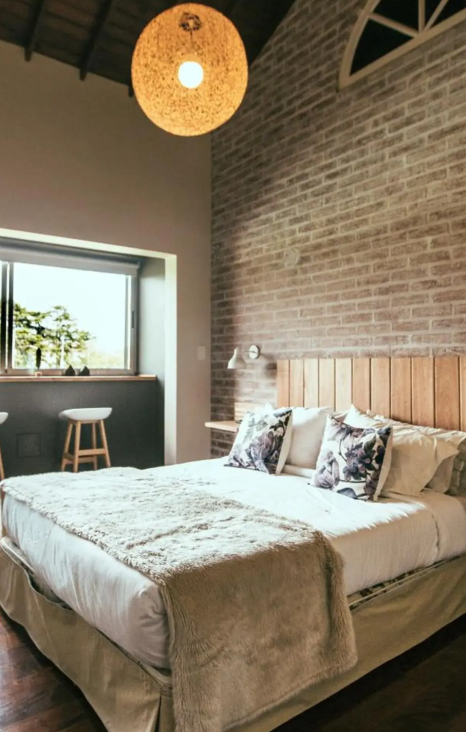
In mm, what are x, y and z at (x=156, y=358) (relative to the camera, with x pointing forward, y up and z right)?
(5564, 86, -793)

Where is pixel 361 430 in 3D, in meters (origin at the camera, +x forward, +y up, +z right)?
(2.97, -0.34, 0.67)

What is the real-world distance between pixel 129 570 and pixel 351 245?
9.25ft

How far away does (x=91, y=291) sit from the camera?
18.3 ft

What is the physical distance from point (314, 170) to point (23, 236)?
234 centimetres

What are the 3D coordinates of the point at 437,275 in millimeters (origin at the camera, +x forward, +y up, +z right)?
(3298, 540, 1202)

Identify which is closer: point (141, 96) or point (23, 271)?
point (141, 96)

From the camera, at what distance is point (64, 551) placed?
2042 millimetres

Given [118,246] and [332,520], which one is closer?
[332,520]

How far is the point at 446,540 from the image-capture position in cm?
263

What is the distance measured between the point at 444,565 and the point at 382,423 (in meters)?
0.82

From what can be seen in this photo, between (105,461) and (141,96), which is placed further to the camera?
(105,461)

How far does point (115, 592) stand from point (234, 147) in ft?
13.9

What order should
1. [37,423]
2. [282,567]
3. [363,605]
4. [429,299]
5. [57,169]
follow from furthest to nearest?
1. [37,423]
2. [57,169]
3. [429,299]
4. [363,605]
5. [282,567]

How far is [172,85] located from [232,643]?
2.39 metres

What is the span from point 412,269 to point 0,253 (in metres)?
3.58

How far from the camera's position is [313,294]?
13.6 ft

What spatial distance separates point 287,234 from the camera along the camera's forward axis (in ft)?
14.4

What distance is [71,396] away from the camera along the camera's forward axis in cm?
528

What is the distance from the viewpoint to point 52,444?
5.15m

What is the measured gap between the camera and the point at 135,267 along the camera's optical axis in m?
5.74

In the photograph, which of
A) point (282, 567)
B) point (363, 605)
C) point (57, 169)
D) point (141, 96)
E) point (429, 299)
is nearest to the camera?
point (282, 567)

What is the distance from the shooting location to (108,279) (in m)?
5.69
